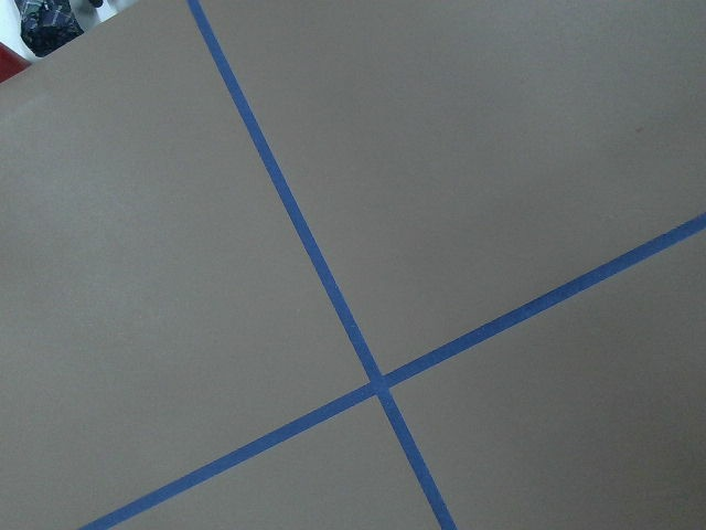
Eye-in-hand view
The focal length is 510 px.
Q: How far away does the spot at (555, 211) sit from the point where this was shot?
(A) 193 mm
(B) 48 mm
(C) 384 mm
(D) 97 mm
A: C
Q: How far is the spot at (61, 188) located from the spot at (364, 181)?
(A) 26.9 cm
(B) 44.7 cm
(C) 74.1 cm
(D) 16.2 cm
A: A
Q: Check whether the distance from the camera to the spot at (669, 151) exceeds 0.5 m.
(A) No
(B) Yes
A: A
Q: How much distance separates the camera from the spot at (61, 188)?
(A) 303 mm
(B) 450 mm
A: B
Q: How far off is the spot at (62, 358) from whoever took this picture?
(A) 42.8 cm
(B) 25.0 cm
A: A
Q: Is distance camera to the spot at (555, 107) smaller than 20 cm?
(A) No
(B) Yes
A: A
